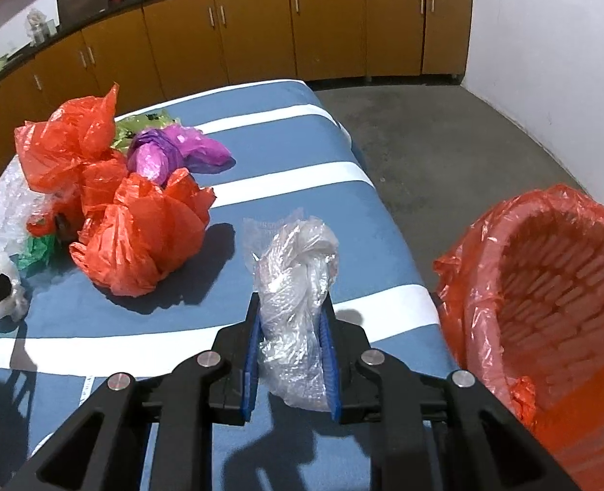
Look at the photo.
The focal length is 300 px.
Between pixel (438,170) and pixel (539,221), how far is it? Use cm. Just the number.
92.5

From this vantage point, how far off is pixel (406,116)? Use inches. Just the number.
51.2

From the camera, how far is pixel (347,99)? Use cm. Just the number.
144.2

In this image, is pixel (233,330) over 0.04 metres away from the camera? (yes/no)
Yes

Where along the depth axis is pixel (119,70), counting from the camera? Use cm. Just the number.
115.1

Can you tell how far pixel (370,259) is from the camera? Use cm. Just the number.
17.9

